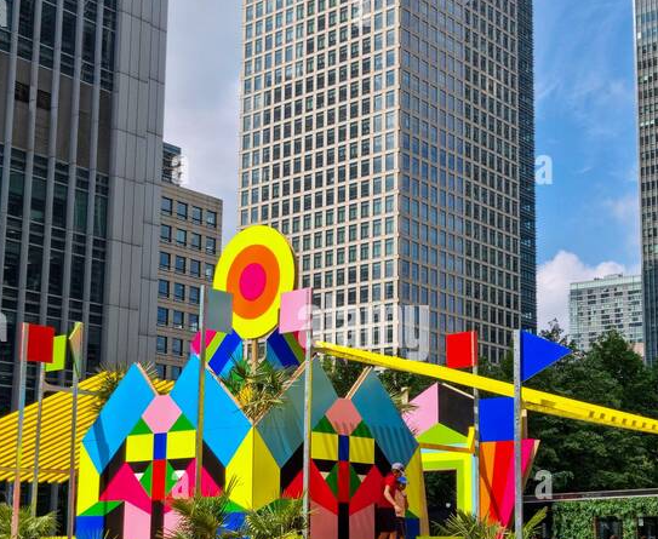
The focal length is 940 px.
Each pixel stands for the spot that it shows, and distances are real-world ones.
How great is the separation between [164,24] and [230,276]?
45.3 meters

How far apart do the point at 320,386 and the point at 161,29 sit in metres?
48.2

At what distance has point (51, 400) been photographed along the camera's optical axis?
3246 cm

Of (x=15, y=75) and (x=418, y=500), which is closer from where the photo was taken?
(x=418, y=500)

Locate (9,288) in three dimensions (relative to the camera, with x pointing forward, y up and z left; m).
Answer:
(53.78, -1.25, 17.95)

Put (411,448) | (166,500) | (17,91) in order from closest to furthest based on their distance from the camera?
(166,500)
(411,448)
(17,91)

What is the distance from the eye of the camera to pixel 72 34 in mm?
60290

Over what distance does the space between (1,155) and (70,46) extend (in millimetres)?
9069

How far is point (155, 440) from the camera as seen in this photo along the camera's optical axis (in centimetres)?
2301

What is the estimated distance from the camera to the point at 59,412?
102ft

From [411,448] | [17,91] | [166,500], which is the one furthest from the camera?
[17,91]

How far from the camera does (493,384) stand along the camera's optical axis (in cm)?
2221

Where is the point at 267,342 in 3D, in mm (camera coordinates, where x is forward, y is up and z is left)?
(24901, -1973, 1631)

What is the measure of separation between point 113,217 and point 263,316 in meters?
38.6

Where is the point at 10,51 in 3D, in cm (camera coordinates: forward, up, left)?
(5669, 1227, 1826)

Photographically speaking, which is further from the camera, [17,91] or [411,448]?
[17,91]

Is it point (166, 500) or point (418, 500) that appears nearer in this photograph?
point (166, 500)

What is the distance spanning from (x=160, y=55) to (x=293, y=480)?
48.6 m

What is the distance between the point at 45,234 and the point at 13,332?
20.4 feet

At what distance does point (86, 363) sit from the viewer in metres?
57.3

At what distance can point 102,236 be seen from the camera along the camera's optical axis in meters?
59.5

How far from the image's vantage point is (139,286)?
61155 mm

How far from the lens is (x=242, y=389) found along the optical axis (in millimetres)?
22792
